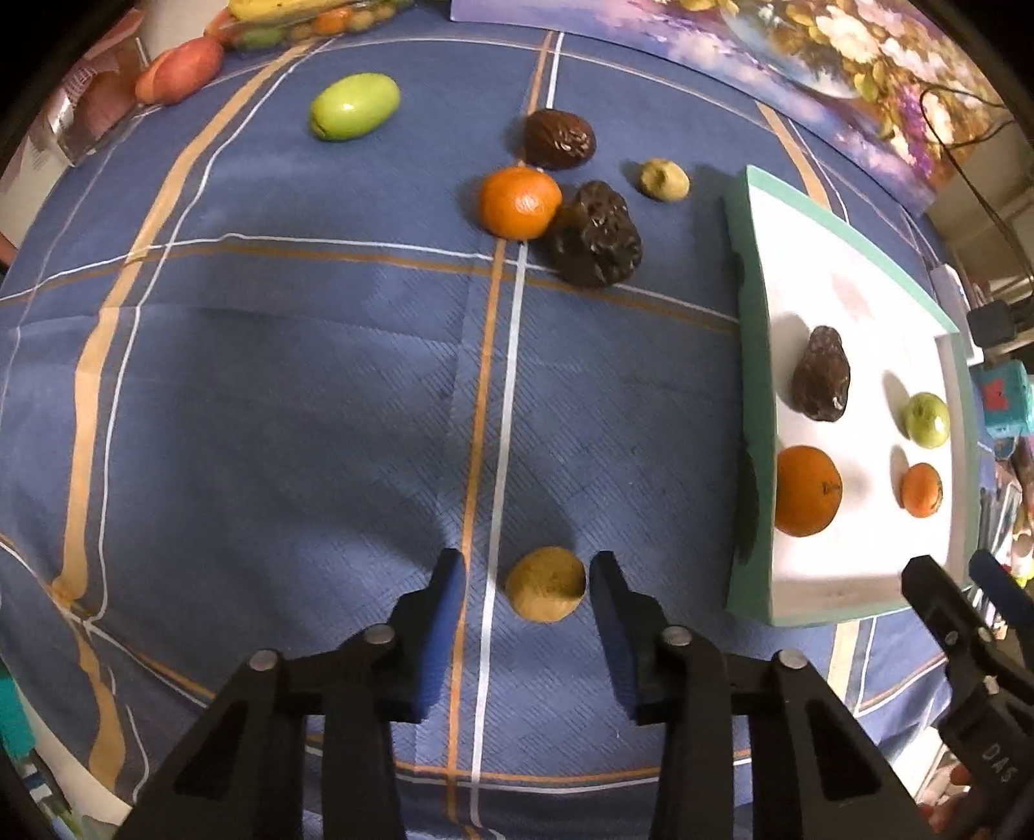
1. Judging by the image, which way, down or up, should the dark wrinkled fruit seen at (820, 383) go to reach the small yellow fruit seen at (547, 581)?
Down.
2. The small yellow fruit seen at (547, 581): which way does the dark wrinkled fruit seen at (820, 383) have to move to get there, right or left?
Left.
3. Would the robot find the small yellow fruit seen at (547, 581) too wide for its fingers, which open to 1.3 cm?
Yes.
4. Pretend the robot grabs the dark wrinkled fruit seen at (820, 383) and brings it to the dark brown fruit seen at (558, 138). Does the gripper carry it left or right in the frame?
Left.
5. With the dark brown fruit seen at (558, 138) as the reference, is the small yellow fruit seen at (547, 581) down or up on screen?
Down.
